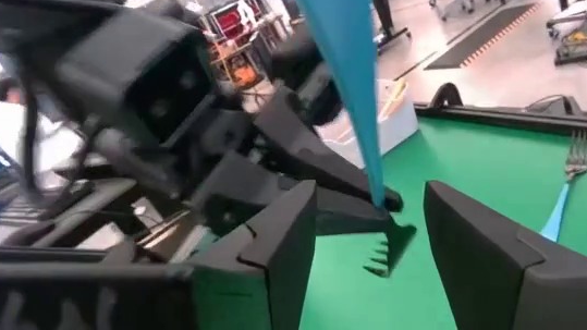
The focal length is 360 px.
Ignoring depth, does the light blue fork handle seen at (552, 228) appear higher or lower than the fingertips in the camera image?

lower

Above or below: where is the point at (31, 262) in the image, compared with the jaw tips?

below

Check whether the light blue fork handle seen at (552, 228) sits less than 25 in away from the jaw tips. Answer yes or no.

yes

